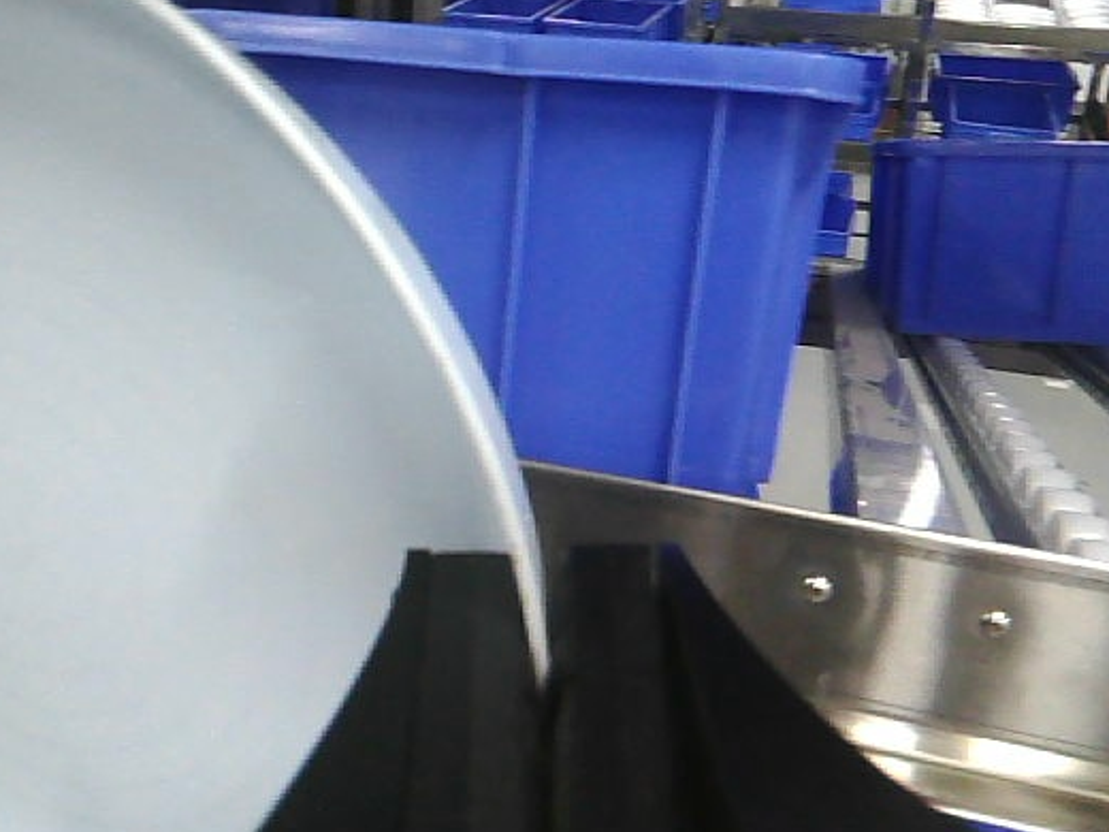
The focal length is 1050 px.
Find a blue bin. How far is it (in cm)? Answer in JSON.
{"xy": [1001, 240], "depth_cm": 91.1}
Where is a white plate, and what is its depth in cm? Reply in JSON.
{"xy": [173, 397], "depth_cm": 13.7}
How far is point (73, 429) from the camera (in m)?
0.14
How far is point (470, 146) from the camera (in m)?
0.37
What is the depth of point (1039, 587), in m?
0.33
